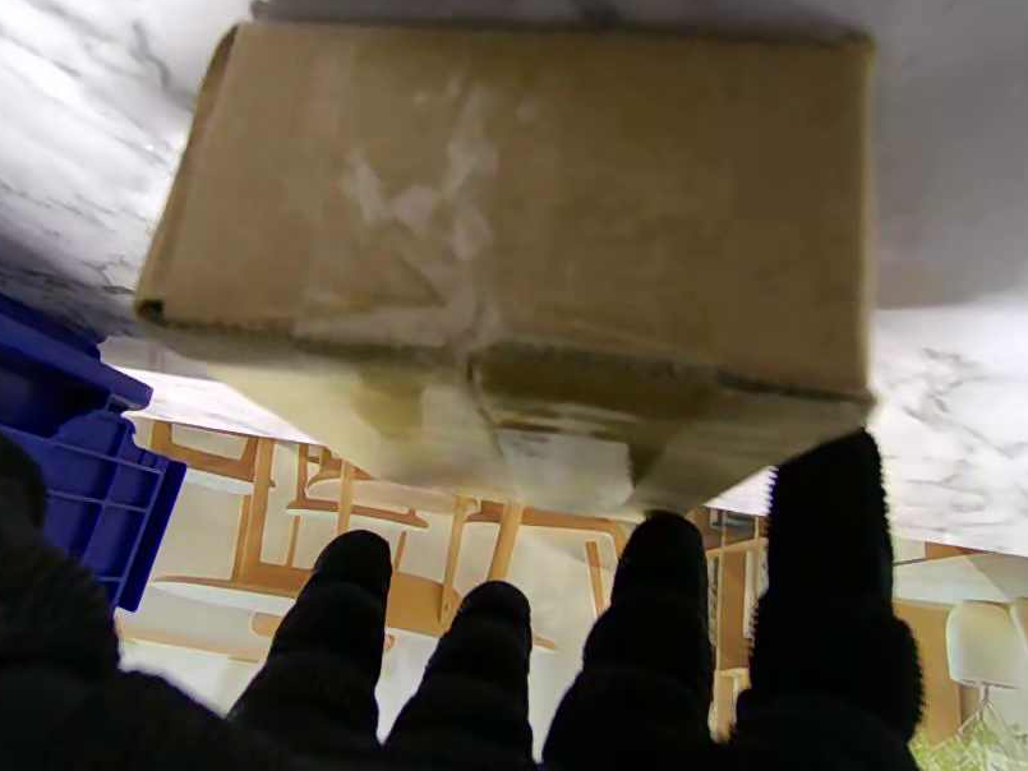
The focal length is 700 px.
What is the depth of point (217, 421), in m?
0.47
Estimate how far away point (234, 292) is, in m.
0.07
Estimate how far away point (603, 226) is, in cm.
6.6
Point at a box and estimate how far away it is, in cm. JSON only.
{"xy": [511, 255], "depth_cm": 6.6}
